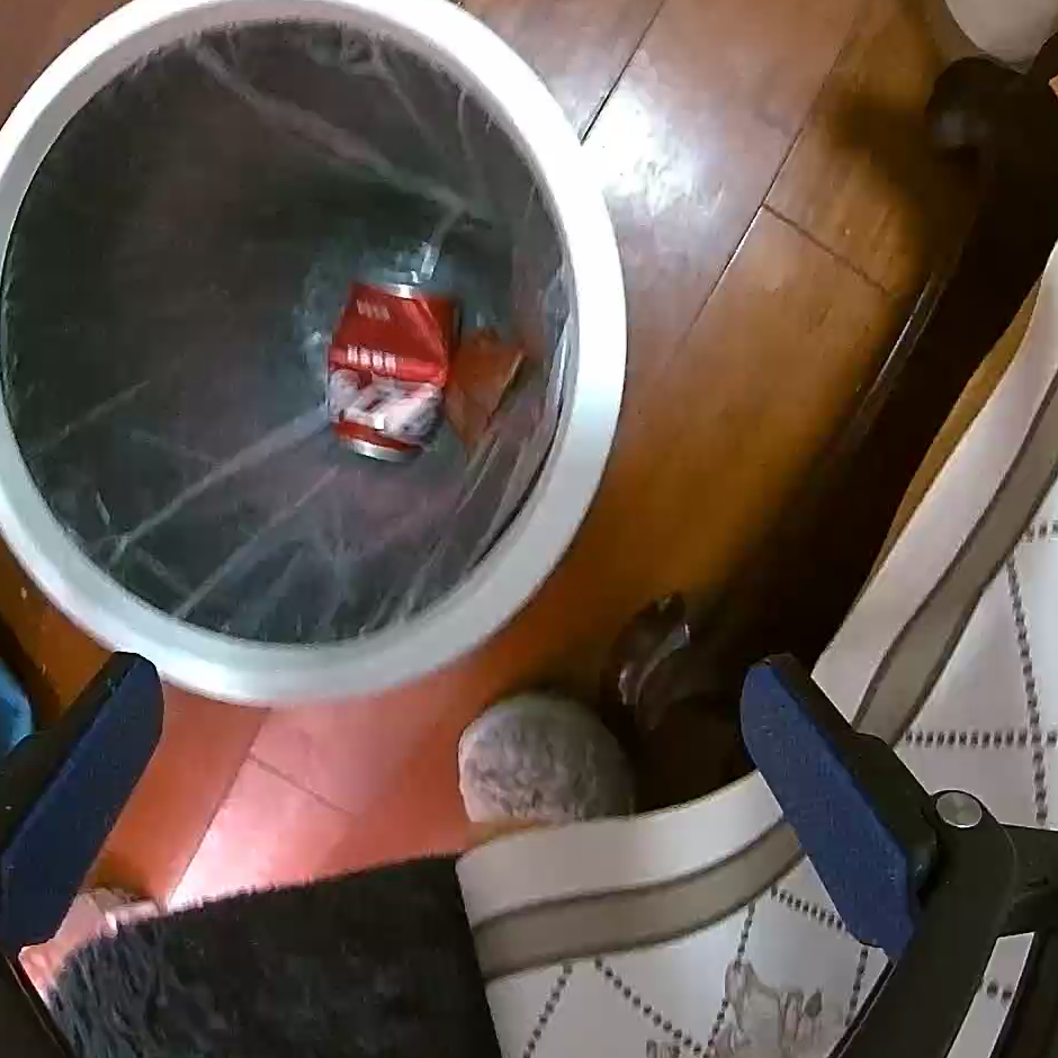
What gripper opening do I need for the crushed red cola can? Answer in cm. Answer in a sentence. Edge to edge, the crushed red cola can spans 7.2 cm.
i need the depth for the crushed red cola can
Answer in cm. Answer in a sentence. The picture puts the crushed red cola can at a depth of 39.5 cm.
What is the maximum extent of the crushed red cola can? Answer in cm. Answer in a sentence. At its longest, the crushed red cola can measures roughly 10.2 cm.
